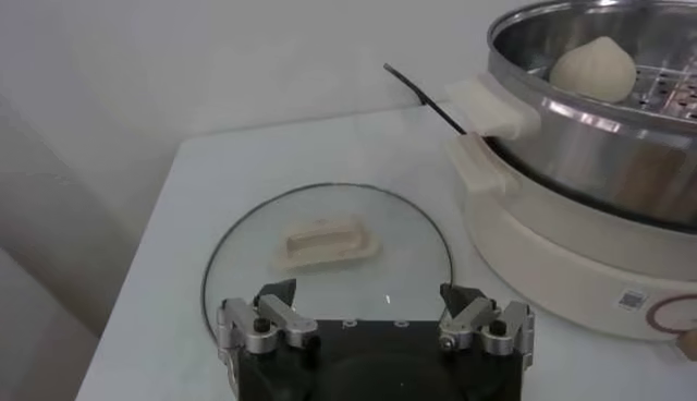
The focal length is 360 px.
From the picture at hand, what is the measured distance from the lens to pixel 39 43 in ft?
1.645

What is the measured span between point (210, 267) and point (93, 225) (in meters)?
0.449

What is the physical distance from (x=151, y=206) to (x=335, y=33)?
0.478 metres

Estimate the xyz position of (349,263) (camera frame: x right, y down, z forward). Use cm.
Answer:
(-0.2, 7.0, 41.2)

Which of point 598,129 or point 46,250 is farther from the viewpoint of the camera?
point 46,250

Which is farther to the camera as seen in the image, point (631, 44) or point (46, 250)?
point (46, 250)

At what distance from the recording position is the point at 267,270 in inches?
16.16

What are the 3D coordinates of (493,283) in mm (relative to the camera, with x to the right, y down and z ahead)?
(156, 89, 387)

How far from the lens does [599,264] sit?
0.985 feet

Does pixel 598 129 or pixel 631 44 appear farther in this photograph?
pixel 631 44

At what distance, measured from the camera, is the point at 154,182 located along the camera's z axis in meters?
0.670

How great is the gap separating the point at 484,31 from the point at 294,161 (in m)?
0.393

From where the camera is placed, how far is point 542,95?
0.259 meters

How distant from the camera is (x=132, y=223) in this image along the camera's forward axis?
716mm

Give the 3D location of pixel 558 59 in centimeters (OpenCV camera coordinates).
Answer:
(22.7, -15.6, 38.8)

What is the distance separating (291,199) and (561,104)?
34.2cm

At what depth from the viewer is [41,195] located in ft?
2.114

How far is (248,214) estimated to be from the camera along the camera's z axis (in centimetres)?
47.8

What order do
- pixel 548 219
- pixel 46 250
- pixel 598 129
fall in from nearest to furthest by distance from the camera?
pixel 598 129
pixel 548 219
pixel 46 250

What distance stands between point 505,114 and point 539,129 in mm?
27

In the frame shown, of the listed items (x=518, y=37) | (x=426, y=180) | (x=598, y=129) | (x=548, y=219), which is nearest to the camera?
(x=598, y=129)

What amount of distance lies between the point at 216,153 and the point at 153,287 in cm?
25.4

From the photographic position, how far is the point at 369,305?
0.373 meters
